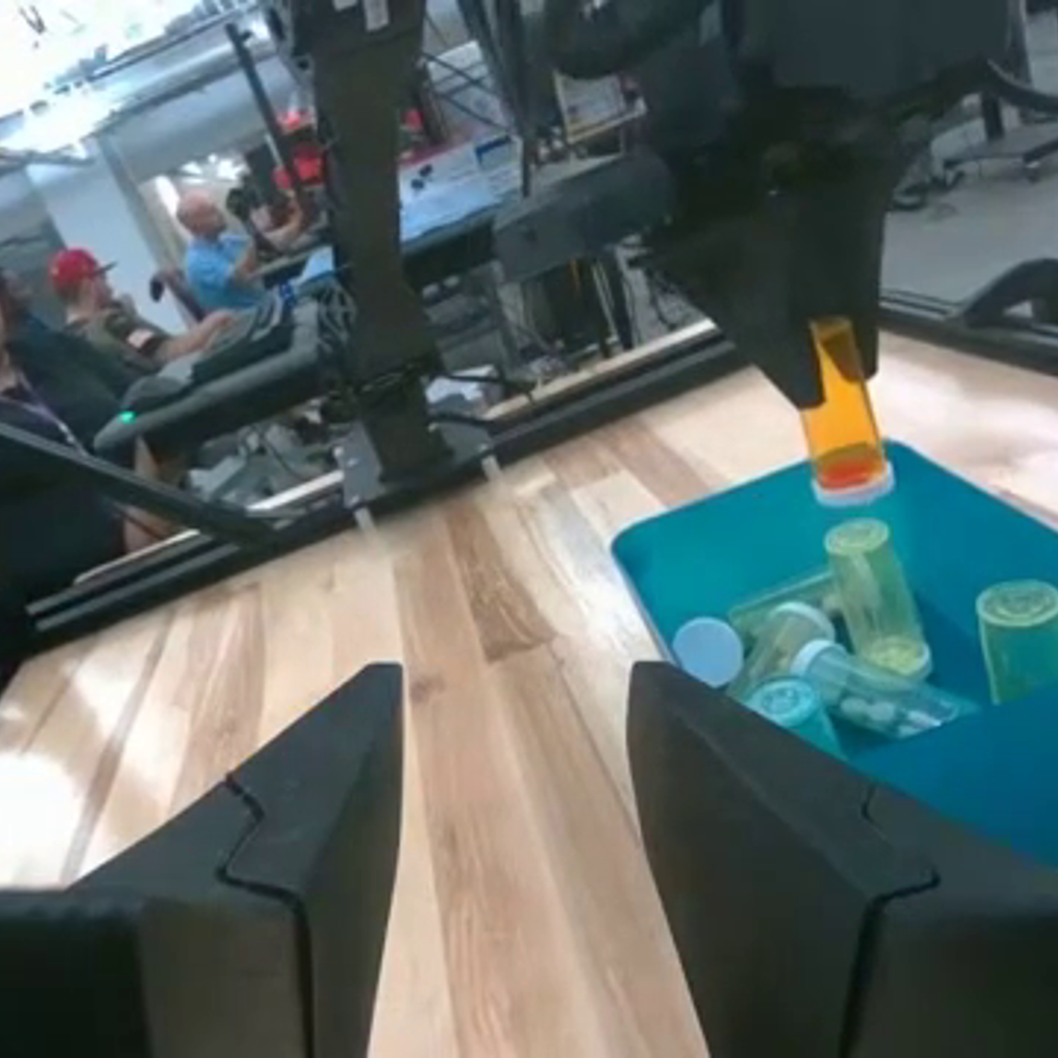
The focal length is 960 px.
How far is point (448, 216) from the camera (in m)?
1.338
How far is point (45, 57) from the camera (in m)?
3.687
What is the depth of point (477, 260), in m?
1.287
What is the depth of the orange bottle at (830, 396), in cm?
33.6
